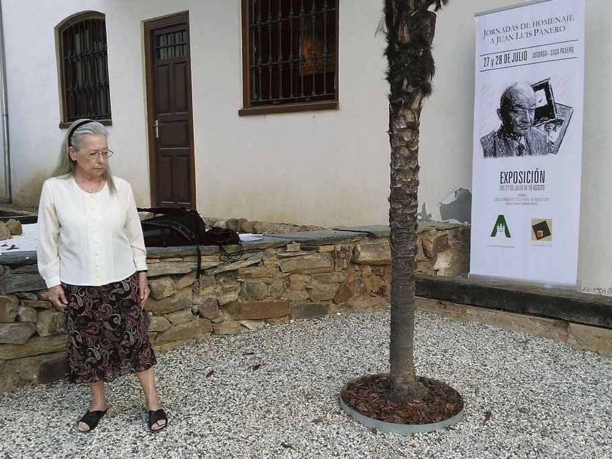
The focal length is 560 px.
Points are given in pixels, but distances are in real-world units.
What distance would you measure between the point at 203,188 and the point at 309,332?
3.66 meters

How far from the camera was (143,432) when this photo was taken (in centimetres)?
249

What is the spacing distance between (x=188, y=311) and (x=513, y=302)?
7.16 ft

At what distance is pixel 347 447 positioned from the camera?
2.37 m

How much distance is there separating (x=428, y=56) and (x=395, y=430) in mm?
1642

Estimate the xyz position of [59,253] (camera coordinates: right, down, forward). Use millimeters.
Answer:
(-1049, 104, 2409)

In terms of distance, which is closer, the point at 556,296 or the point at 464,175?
the point at 556,296

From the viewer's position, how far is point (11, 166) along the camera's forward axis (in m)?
10.6

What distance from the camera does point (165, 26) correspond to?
23.8ft

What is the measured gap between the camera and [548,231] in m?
3.99

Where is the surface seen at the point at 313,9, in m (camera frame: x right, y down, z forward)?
(0.08, -2.22, 5.67)

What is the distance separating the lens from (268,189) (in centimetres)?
628

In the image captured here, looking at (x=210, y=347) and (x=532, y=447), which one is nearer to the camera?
(x=532, y=447)

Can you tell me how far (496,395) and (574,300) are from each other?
1.09 meters

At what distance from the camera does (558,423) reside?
2551mm

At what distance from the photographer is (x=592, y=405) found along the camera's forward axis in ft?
8.97

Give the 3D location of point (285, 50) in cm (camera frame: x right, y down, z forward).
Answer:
(-22, -193, 607)

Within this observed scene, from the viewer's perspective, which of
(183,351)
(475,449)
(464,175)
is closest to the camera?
(475,449)

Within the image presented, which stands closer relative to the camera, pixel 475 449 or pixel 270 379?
pixel 475 449

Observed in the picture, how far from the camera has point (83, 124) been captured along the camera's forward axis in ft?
7.94

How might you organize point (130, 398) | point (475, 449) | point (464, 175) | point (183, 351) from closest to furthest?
1. point (475, 449)
2. point (130, 398)
3. point (183, 351)
4. point (464, 175)

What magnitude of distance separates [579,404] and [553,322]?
0.98m

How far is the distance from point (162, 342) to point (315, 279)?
1200 mm
